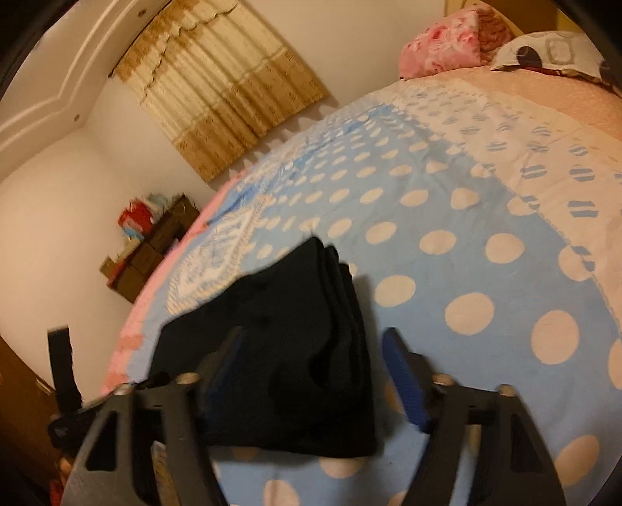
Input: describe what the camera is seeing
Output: A folded black cloth item lies on a bed with a patterned cover, with the gripper in the foreground and a curtain and a piece of furniture in the background.
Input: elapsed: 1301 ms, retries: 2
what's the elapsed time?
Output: 1301 ms
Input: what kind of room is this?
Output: a bedroom
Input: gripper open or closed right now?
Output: The gripper is open.
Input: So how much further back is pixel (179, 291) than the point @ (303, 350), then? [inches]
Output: It's 14.8 inches farther away.
